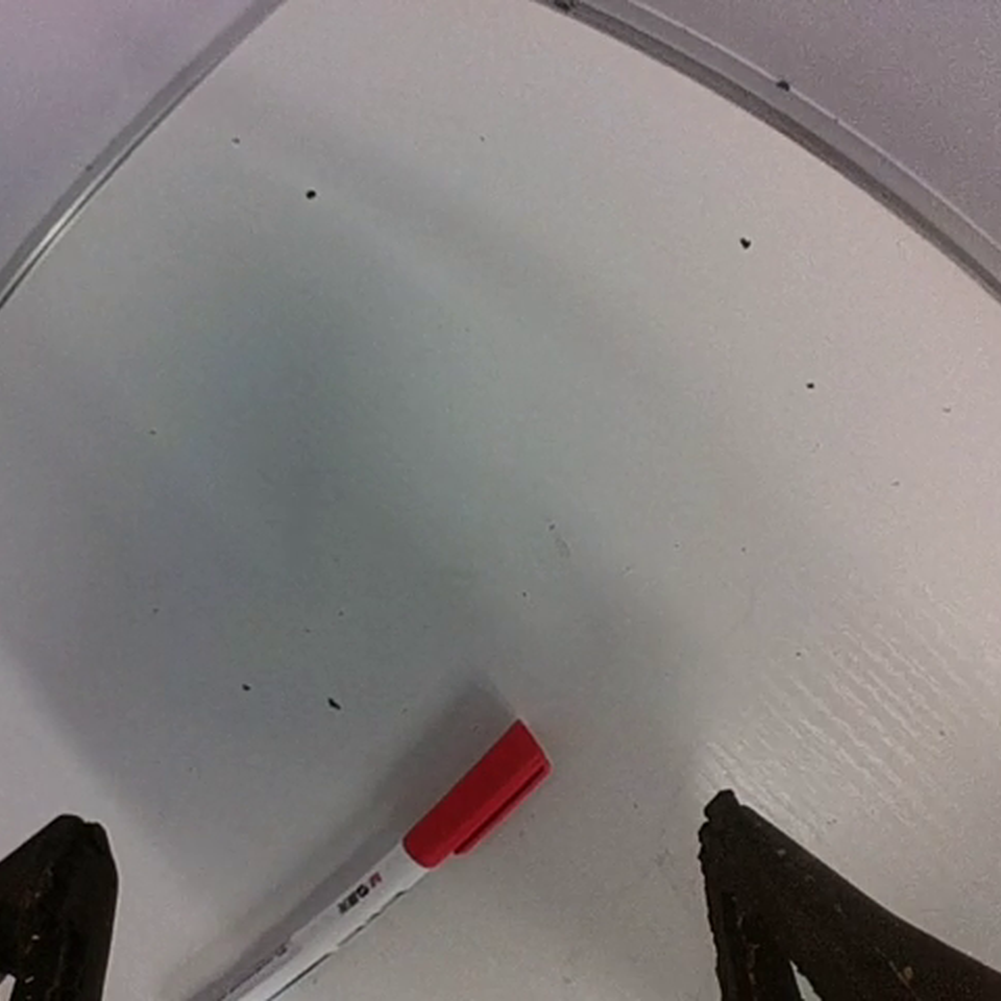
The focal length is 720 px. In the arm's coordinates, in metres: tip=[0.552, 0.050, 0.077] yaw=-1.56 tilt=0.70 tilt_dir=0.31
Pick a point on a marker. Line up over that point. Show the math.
Marker: at (514, 766)
Spot straight below the gripper: (480, 777)
Offset right in the picture ≈ 0.008 m
Offset up in the picture ≈ 0.003 m
Picture right, in the arm's axes = (cos(yaw), sin(yaw)) = (cos(-1.56), sin(-1.56)) = (0.011, -1.000)
Picture up, in the arm's axes = (-sin(yaw), cos(yaw)) = (1.000, 0.011)
Move = offset right × picture right + offset up × picture up = 0.008 × (0.011, -1.000) + 0.003 × (1.000, 0.011) = (0.003, -0.008) m
New position = tip + move = (0.552, 0.050) + (0.003, -0.008) = (0.555, 0.042) m
Length of the move = √(0.003² + (-0.008)²) = 0.009 m
Lined up to begin with (within 0.02 m)? 0.009 < 0.02, so yes
